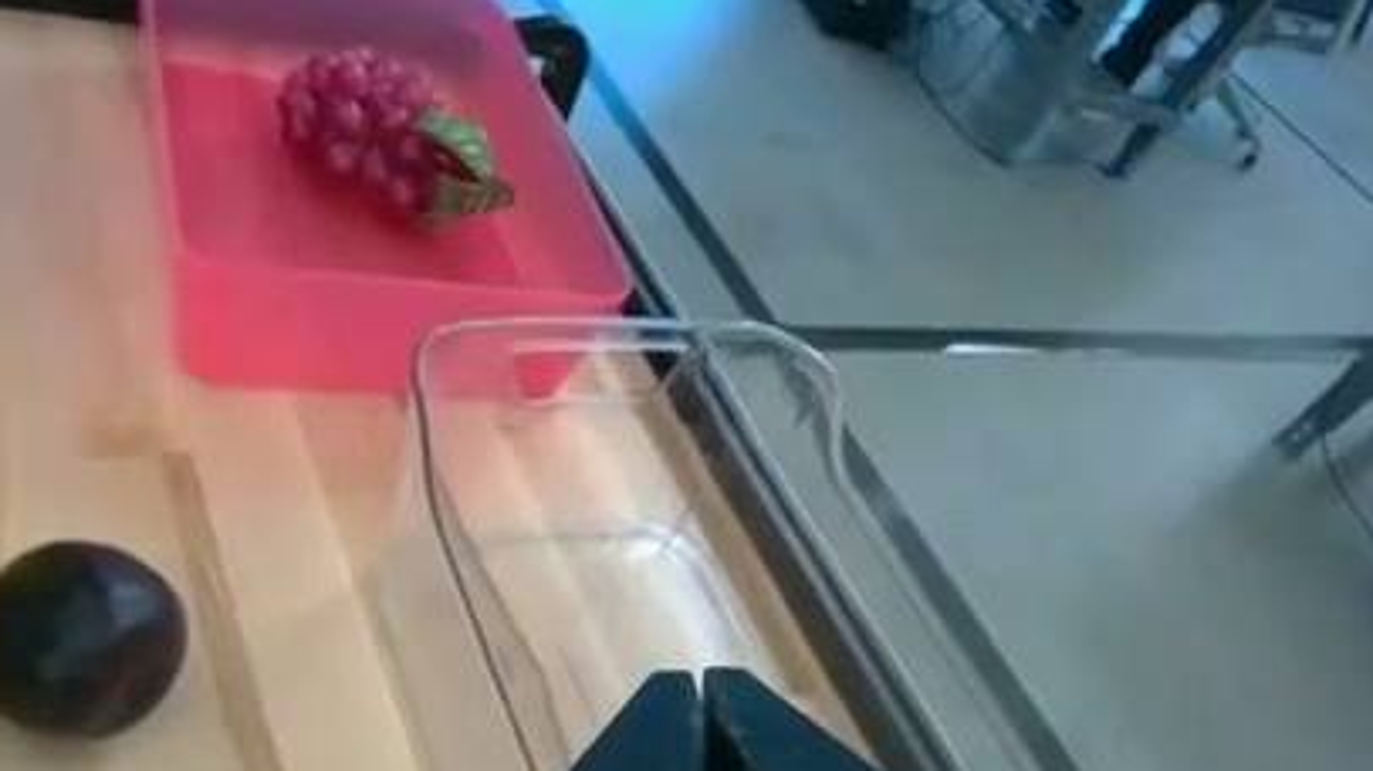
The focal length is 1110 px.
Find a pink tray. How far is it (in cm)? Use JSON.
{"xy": [319, 285], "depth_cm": 40.8}
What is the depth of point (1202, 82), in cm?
335.8
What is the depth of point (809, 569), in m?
0.48
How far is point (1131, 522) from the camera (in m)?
2.23
